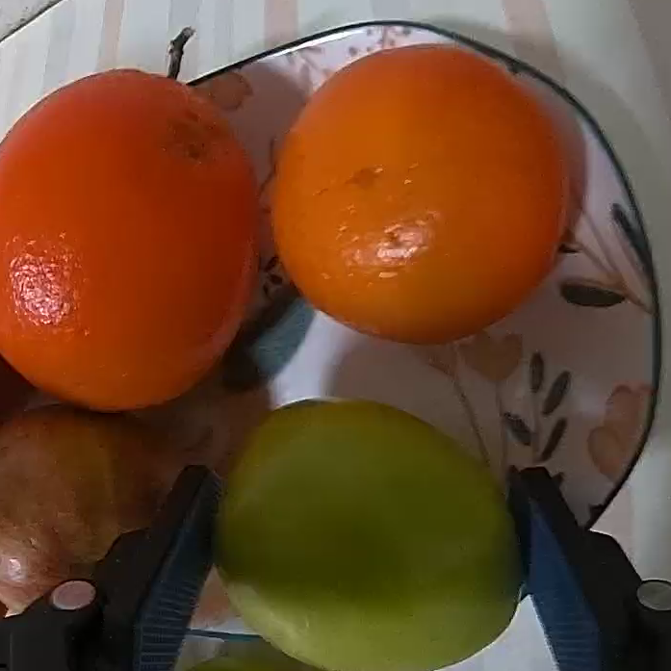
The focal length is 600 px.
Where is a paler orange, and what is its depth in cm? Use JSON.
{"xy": [419, 191], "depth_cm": 10.0}
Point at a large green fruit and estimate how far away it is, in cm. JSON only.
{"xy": [367, 538], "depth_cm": 9.3}
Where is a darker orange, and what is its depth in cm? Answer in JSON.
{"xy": [111, 239], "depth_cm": 11.2}
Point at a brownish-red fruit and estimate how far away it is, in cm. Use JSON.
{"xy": [59, 500], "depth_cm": 11.4}
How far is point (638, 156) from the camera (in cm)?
14.2
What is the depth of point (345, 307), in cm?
11.6
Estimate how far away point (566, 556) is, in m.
0.084
